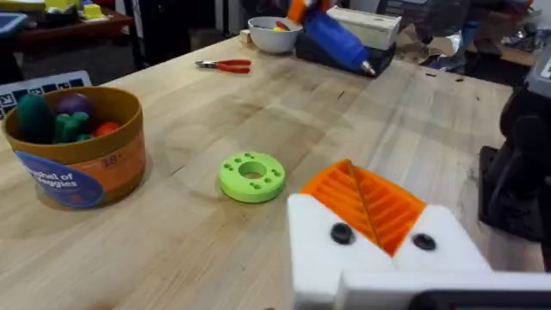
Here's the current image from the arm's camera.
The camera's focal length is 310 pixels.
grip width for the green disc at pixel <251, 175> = 8.4 cm
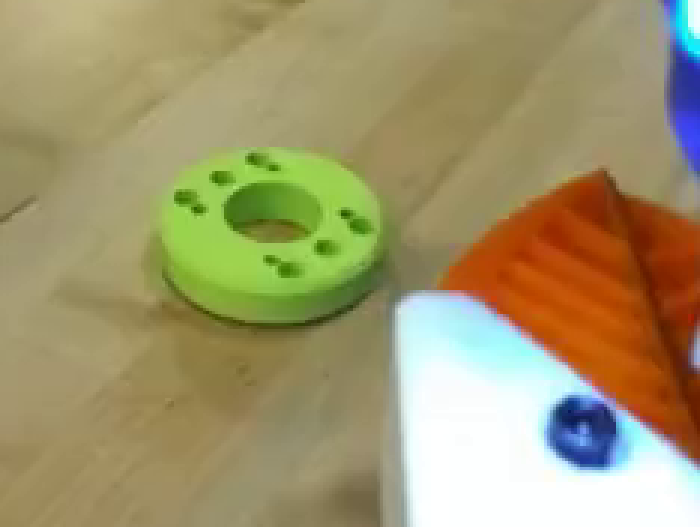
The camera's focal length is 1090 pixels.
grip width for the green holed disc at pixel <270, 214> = 8.3 cm
